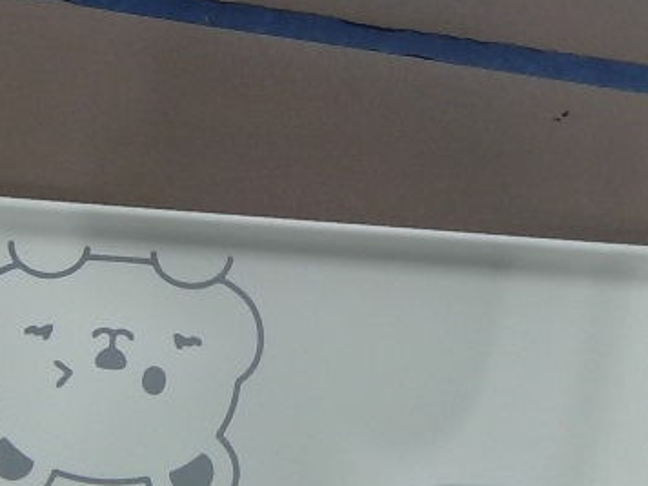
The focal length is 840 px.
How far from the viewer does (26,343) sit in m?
0.283

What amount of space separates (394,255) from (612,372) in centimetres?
8.4

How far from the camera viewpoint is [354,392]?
0.290 meters

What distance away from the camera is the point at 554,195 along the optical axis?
0.976ft

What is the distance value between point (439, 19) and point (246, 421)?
0.156 meters

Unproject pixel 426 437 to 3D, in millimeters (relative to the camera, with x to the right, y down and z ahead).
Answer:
(35, 66, 290)

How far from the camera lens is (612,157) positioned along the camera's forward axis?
299mm

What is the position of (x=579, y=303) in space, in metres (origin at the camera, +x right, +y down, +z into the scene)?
(0.087, 0.020, 0.295)

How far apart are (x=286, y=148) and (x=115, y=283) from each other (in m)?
0.076

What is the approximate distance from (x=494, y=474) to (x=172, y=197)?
0.145 m

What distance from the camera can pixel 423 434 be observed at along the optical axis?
29.0cm

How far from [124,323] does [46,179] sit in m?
0.058

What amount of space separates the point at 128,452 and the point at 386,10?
0.584ft

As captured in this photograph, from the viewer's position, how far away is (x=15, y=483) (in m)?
0.281

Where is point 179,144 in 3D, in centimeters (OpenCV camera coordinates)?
(-5.1, -3.4, 29.2)

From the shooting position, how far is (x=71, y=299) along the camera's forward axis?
285 millimetres

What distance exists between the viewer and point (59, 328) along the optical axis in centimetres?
28.4

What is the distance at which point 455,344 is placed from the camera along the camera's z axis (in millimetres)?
292
